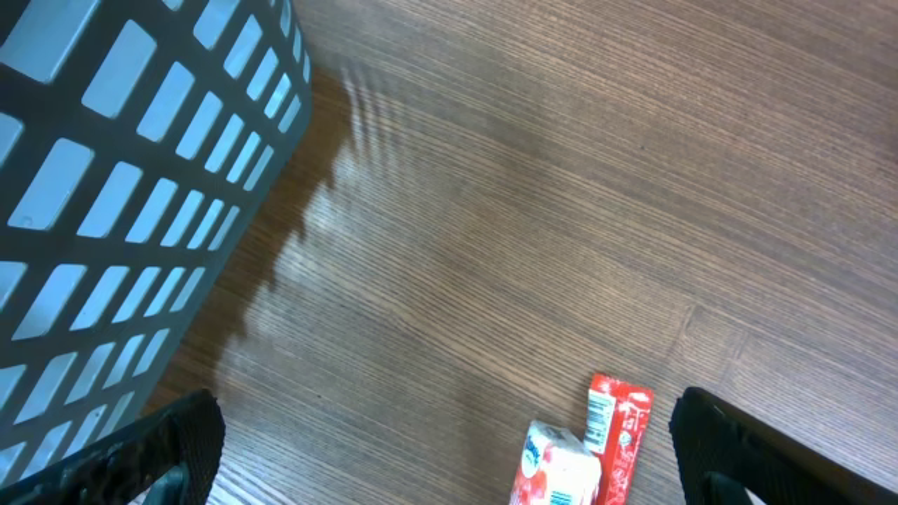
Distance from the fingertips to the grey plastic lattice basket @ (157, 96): 13.2 cm.
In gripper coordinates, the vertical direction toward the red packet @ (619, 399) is down.
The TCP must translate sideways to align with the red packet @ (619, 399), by 10.3 cm to the right.
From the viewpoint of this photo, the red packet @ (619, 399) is 27.6 cm away.
